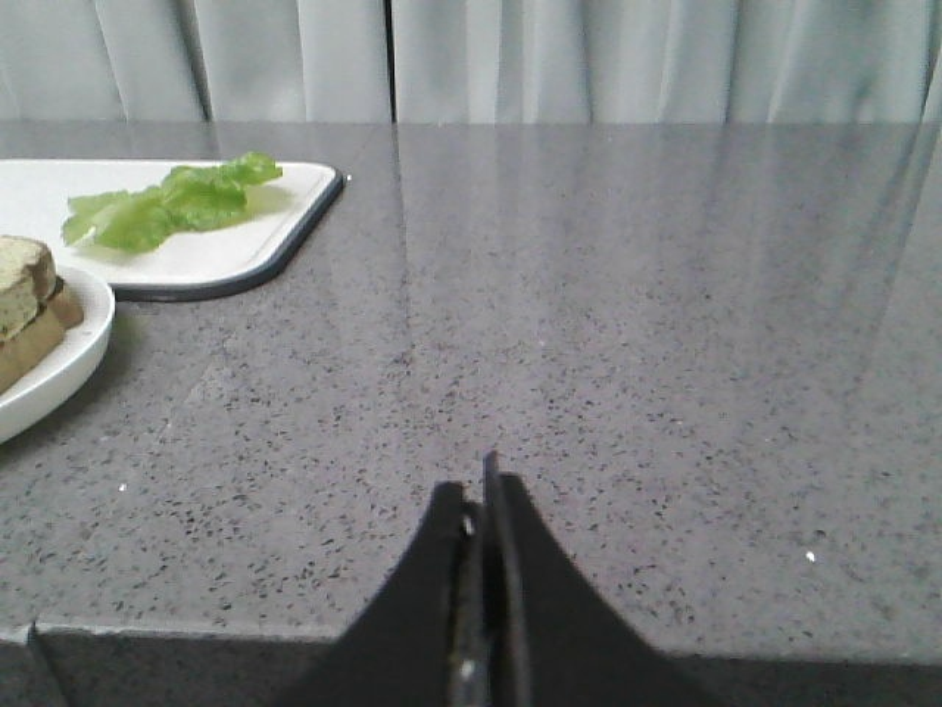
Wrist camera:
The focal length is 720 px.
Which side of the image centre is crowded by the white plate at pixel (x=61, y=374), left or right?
Left
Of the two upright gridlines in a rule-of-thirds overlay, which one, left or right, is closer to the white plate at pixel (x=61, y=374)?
Left
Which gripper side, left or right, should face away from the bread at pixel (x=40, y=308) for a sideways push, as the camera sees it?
Right
